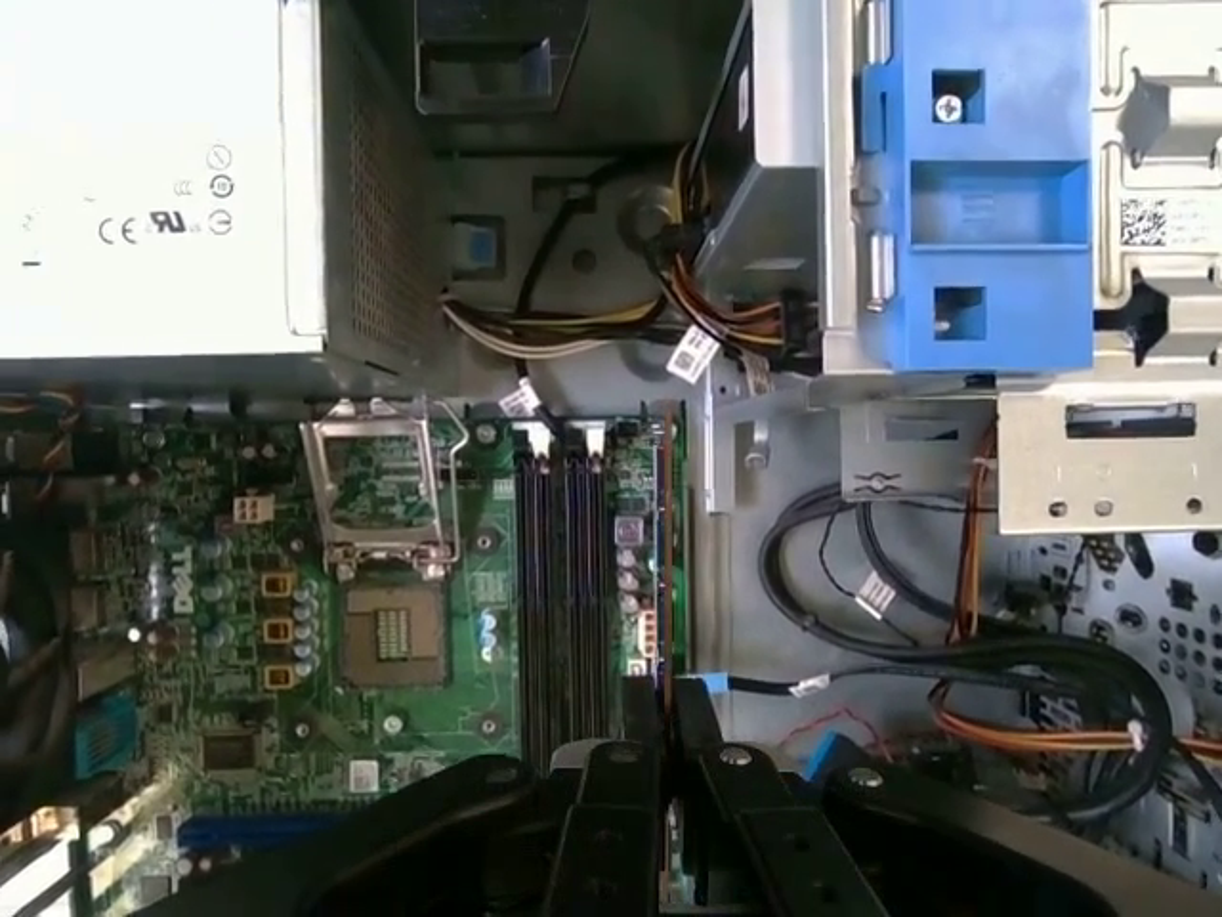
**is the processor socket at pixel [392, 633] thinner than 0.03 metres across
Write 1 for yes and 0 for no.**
0

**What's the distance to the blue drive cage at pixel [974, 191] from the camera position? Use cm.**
15.4 centimetres

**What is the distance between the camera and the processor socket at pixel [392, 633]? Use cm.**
30.1 centimetres

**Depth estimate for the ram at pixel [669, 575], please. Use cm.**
29.7 centimetres

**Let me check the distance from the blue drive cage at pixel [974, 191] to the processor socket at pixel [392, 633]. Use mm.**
252 millimetres

